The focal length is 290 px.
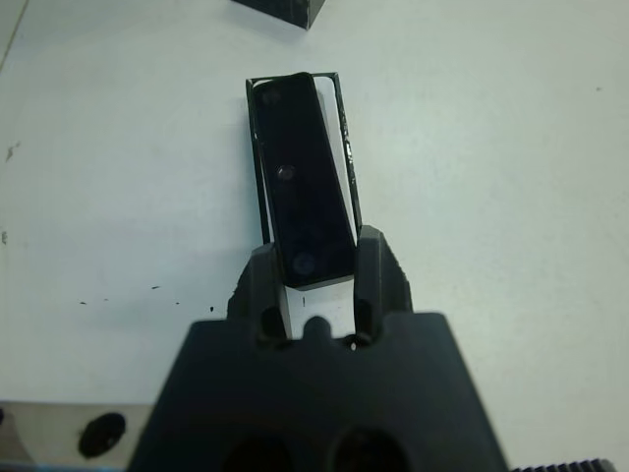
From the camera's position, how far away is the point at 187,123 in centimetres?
17.0

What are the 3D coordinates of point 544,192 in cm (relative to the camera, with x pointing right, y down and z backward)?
(14.1, -3.8, -18.6)

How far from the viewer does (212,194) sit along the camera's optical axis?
0.540 ft

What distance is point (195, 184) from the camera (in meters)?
0.165

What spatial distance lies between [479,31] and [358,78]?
0.098m

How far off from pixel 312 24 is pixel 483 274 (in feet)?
0.626

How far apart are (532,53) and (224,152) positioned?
0.224 metres

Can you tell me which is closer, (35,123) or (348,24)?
(35,123)

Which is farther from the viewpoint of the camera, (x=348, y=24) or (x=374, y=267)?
(x=348, y=24)

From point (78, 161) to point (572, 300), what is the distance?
11.75 inches

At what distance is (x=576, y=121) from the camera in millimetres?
196

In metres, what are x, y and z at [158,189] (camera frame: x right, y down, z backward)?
(-0.092, -0.035, -0.162)

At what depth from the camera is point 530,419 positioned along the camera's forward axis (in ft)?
0.533

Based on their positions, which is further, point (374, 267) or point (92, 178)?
point (92, 178)

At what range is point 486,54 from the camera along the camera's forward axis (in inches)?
7.80

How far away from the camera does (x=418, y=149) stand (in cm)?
18.2

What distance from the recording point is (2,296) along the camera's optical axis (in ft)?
0.475

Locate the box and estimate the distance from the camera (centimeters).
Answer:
(344, 138), 15.6 centimeters
